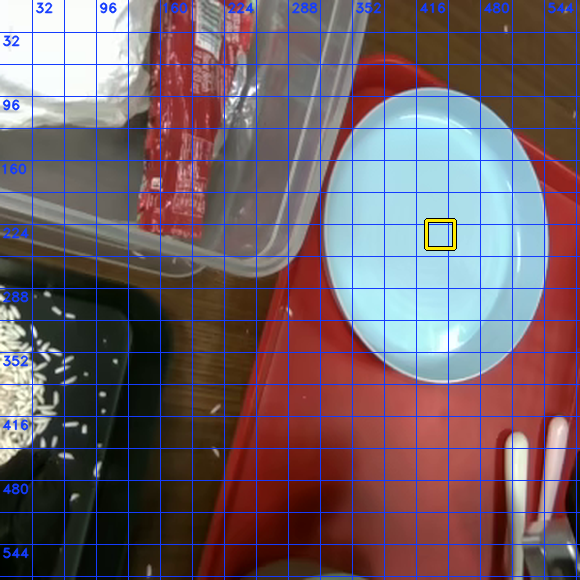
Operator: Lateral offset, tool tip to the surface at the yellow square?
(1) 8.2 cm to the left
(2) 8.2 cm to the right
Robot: 2
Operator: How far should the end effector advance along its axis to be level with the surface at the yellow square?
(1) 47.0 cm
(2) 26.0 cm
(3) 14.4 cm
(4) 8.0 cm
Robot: 2
